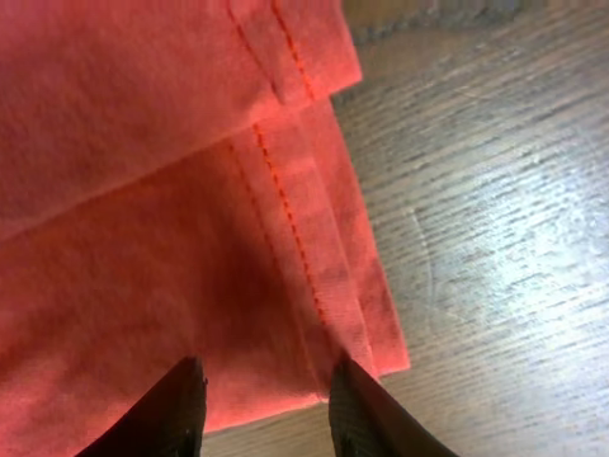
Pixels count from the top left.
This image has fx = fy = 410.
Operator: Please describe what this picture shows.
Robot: The picture shows a folded red fabric item with stitched edges lying on a wood-grained surface, with two dark gripper fingertips at the bottom of the frame.
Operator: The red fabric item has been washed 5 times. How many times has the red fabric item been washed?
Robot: The red fabric item has been washed 5 times.
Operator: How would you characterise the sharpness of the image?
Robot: Somewhat soft and slightly blurred
Operator: Let me check the distance from the surface at (x=278, y=117) to the spot at (x=298, y=241). I need it in centimetres.
Robot: Around 3.0 centimetres.
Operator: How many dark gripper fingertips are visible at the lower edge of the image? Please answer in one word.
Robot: Two
